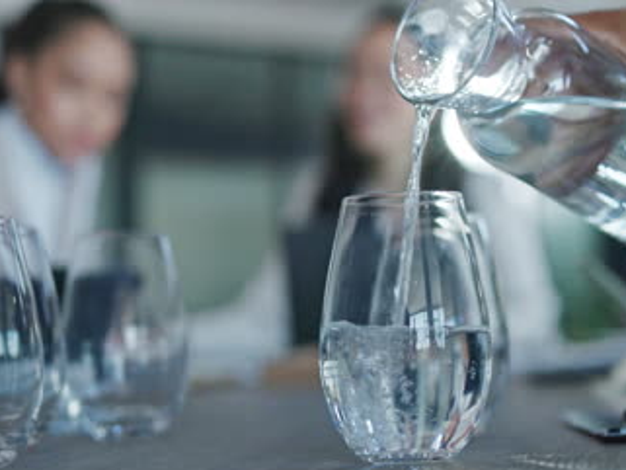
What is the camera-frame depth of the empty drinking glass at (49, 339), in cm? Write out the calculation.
Opposite edges: (26, 225), (46, 427)
True size across the line of sight ≈ 14.7 cm
Size in pixels = √((46 − 26)² + (427 − 225)²) = 203 px
Focal length ≈ 900 px
Distance from the camera = focal length × true size / size in pixels = 900 × 14.7 / 203 = 65.2 cm
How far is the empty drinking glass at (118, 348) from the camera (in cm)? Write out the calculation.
Opposite edges: (120, 231), (119, 437)
True size across the line of sight ≈ 17.3 cm
Size in pixels = √((120 − 119)² + (437 − 231)²) = 206 px
Distance from the camera = focal length × true size / size in pixels = 900 × 17.3 / 206 = 75.6 cm
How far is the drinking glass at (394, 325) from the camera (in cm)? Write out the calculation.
Opposite edges: (396, 194), (411, 461)
True size across the line of sight ≈ 16.8 cm
Size in pixels = √((411 − 396)² + (461 − 194)²) = 267 px
Distance from the camera = focal length × true size / size in pixels = 900 × 16.8 / 267 = 56.6 cm
